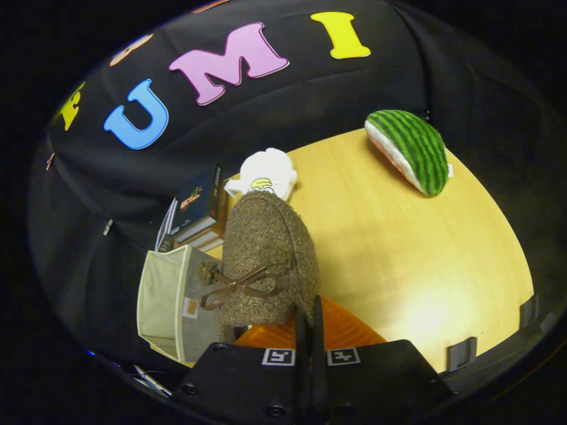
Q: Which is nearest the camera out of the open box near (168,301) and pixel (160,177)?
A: the open box near (168,301)
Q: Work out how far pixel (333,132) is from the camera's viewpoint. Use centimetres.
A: roughly 74.3 cm
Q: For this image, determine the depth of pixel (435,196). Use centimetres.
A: roughly 32.4 cm
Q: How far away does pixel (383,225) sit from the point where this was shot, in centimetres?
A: roughly 34.9 cm
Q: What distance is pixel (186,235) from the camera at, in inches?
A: roughly 19.3 in
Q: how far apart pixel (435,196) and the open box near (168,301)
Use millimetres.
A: roughly 701 mm
